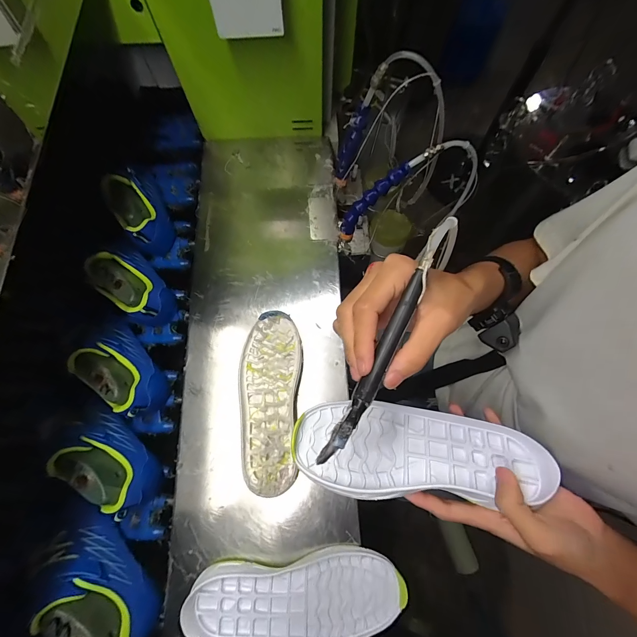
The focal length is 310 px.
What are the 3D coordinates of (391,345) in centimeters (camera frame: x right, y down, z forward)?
(5.1, 1.9, 21.9)

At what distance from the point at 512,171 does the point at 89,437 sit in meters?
0.979

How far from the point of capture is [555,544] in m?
0.242

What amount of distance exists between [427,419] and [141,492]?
14.79 inches

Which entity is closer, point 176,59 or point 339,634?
point 339,634

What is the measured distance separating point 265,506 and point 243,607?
105 mm

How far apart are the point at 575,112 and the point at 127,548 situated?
1297mm

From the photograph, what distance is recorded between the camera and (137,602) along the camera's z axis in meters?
0.378

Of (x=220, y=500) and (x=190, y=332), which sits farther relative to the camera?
(x=190, y=332)

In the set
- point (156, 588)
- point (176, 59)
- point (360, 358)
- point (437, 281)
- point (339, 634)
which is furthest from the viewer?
point (176, 59)

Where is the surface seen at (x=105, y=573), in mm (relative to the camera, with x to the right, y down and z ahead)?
(-255, 305, 375)

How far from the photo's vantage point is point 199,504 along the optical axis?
41.3 cm

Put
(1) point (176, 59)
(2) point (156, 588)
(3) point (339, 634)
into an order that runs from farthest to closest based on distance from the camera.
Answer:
(1) point (176, 59) > (2) point (156, 588) > (3) point (339, 634)

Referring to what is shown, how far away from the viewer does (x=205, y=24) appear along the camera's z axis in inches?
15.79

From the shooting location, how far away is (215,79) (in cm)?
48.0

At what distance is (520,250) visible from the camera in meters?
0.382

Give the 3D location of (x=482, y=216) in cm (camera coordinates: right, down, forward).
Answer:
(48.5, -30.3, 92.7)

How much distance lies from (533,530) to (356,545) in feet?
0.737

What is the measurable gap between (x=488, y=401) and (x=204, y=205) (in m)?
0.569

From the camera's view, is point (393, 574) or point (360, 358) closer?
point (360, 358)

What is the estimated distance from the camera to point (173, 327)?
21.04 inches

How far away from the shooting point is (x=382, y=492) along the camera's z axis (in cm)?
28.5

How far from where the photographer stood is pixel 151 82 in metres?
0.533
